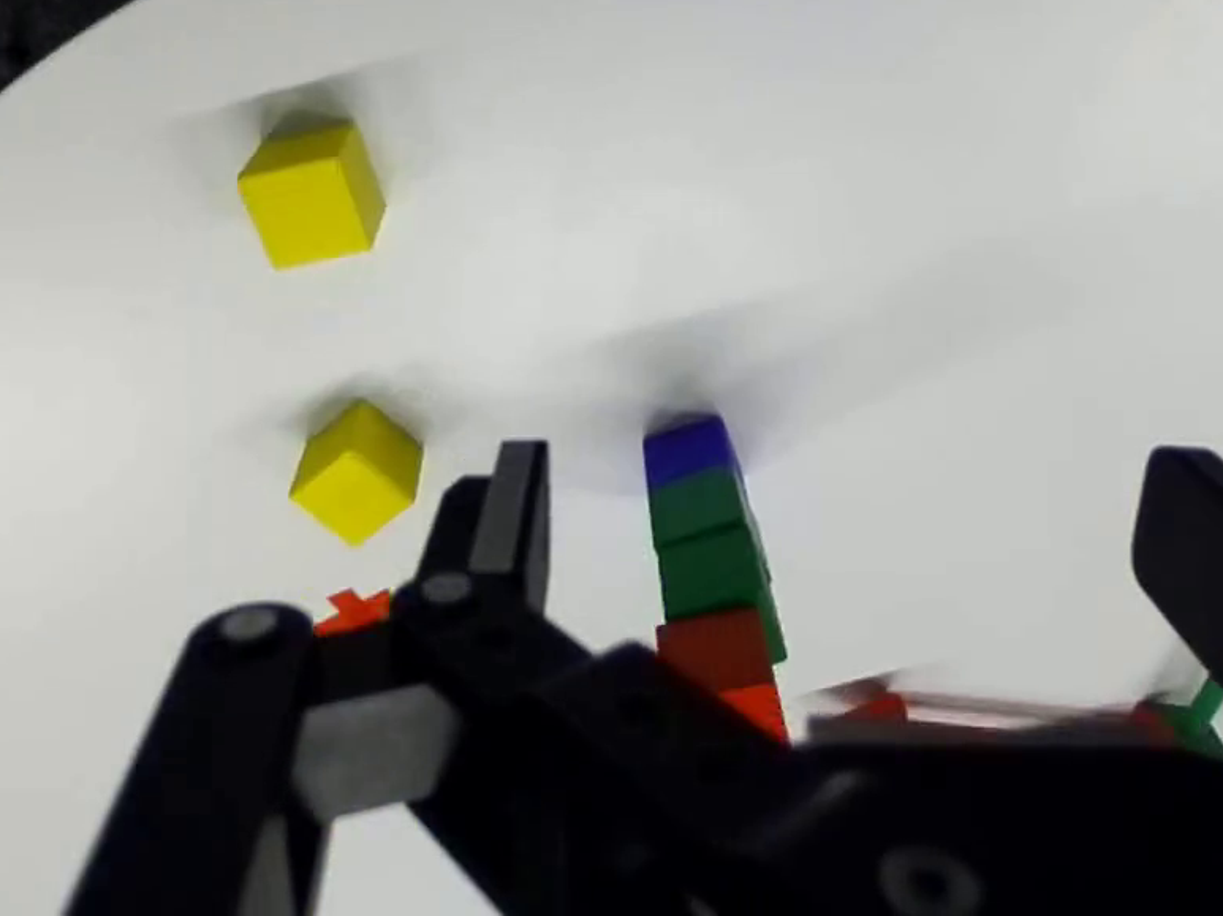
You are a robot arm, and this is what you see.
**Question:** For a 4cm opening, is the yellow cube seen at (307, 185) narrow enough? Yes or no?
**Answer:** No.

